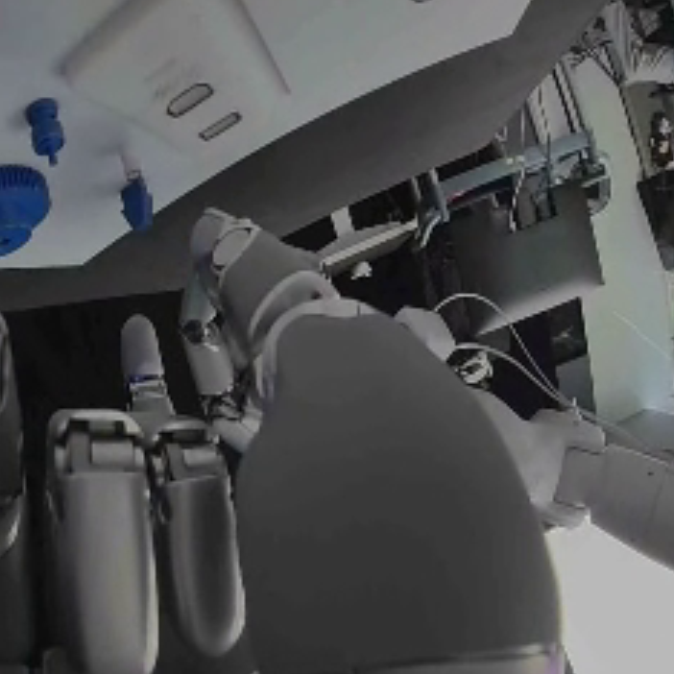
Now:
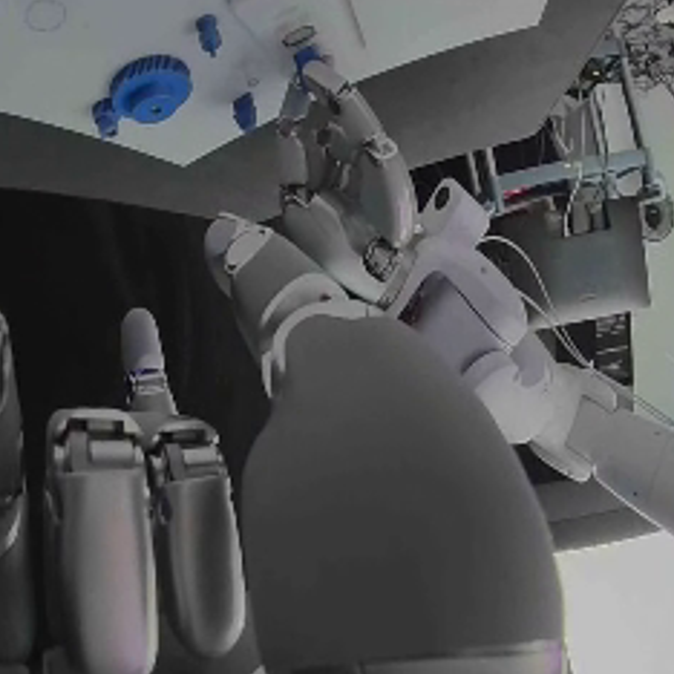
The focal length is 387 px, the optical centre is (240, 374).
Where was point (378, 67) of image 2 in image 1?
[309, 114]
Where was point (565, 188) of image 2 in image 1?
[509, 183]
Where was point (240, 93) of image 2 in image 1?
[125, 182]
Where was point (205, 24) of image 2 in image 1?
[40, 113]
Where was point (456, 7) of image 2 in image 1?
[416, 23]
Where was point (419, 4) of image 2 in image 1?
[363, 25]
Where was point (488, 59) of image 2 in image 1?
[444, 80]
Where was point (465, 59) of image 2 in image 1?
[417, 85]
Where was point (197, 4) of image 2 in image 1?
[16, 86]
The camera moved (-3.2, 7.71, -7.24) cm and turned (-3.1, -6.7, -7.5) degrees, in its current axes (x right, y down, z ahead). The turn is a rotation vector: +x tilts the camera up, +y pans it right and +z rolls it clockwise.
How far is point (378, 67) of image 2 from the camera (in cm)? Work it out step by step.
Match in image 1: (309, 114)
Lens distortion: too large to triangulate
Depth ≈ 29.5 cm
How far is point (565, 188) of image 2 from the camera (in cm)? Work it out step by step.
Match in image 1: (509, 183)
Lens distortion: too large to triangulate
Depth ≈ 108.5 cm
